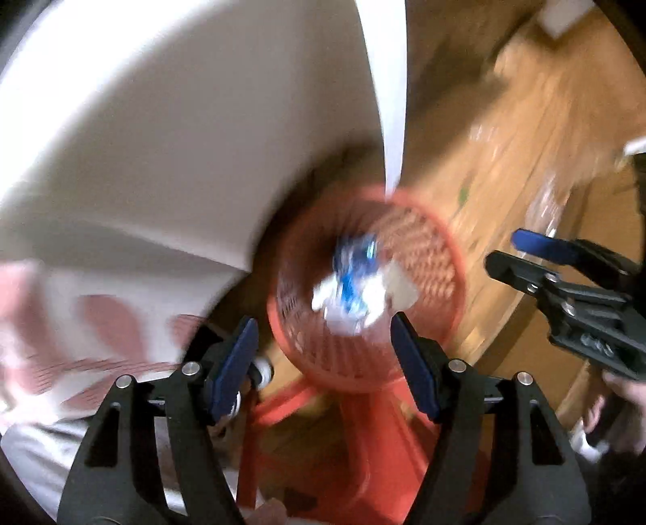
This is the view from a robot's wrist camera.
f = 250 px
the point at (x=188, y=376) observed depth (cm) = 6.8
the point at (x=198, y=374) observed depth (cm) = 6.9
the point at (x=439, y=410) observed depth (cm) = 6.0
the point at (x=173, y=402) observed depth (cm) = 5.4
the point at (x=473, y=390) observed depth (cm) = 5.8
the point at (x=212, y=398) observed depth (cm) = 6.3
